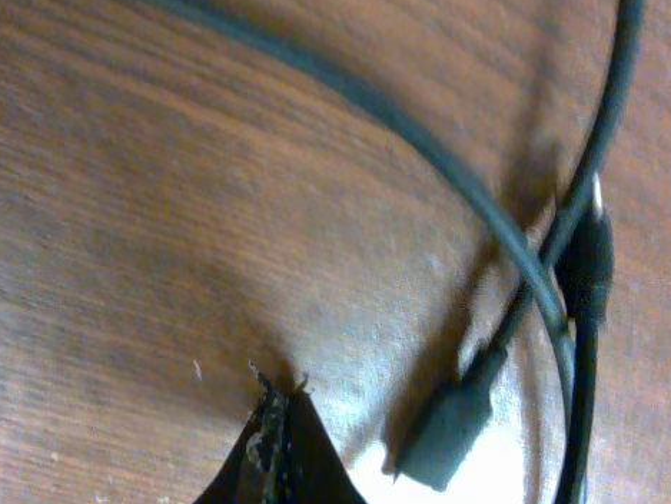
please estimate depth for the spot at 19,33
Options: 45.9 cm | 24.6 cm | 7.1 cm | 13.2 cm
7.1 cm
How far is the dark plug located at 444,438 from where the picture was taken?
Options: 29.8 cm | 17.7 cm | 6.3 cm | 10.5 cm
10.5 cm
How far do you reckon the dark plug located at 444,438 is from the spot at 122,408?
Options: 3.7 cm | 23.9 cm | 12.9 cm | 6.9 cm
6.9 cm
